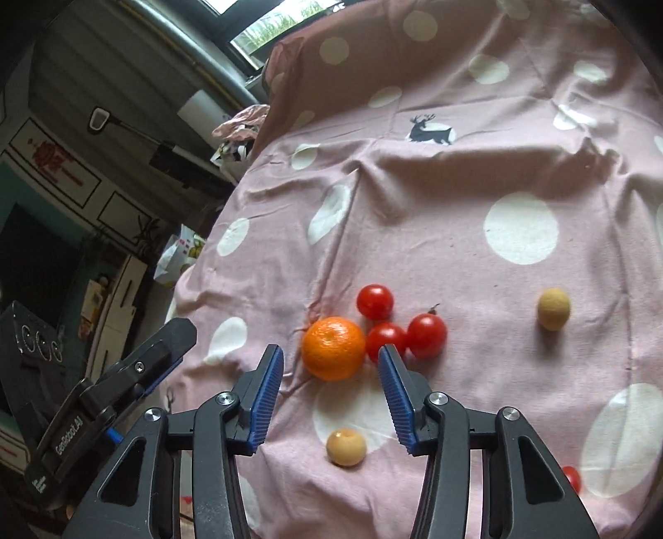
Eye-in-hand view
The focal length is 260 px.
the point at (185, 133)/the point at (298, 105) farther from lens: point at (185, 133)
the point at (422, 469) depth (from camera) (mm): 125
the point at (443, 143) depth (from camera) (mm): 247
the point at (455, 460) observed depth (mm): 49
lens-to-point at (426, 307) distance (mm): 183
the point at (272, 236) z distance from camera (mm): 328
